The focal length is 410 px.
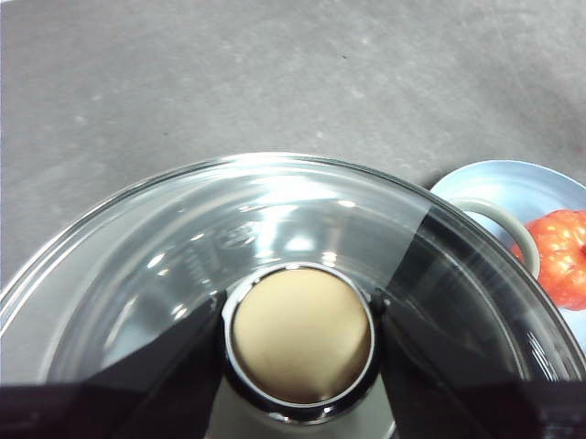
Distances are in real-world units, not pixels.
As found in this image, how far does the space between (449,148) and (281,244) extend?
11.61 inches

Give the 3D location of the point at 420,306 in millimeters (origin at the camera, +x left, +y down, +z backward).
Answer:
(-57, 41, -195)

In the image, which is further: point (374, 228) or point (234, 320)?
point (374, 228)

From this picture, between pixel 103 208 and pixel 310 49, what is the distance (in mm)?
385

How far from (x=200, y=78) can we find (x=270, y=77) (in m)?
0.077

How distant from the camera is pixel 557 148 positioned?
440mm

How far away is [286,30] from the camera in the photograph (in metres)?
0.509

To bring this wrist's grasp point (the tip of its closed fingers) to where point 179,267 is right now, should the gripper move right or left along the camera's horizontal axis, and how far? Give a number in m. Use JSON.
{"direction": "left", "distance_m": 0.055}

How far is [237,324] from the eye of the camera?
0.107 metres

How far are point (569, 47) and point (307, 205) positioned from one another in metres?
0.509

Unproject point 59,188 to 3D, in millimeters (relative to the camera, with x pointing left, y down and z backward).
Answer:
(223, -29, -388)

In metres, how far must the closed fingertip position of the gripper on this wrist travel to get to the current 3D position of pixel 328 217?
0.075

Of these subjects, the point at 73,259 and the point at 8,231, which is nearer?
the point at 73,259

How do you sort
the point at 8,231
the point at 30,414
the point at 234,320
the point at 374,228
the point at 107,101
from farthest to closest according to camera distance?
the point at 107,101 → the point at 8,231 → the point at 374,228 → the point at 234,320 → the point at 30,414

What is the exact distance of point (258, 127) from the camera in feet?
1.421

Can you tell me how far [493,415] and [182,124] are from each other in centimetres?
41.6

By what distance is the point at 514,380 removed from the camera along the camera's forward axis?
74 millimetres

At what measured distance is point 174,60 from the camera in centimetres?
47.5

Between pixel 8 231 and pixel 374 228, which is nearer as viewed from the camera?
pixel 374 228

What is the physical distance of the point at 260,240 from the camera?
20.0 centimetres

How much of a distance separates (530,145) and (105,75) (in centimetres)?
46.4

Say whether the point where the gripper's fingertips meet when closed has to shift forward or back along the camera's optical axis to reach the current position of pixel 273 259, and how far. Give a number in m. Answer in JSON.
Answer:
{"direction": "forward", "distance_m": 0.070}

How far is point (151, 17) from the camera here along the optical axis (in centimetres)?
51.0

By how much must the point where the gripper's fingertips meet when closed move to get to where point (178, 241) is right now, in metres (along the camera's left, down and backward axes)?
(0.055, -0.017, -0.057)

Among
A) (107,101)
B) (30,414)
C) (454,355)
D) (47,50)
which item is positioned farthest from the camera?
(47,50)

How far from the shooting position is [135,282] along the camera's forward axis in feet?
0.601

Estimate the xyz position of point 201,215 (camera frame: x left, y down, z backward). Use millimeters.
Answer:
(45, -2, -192)
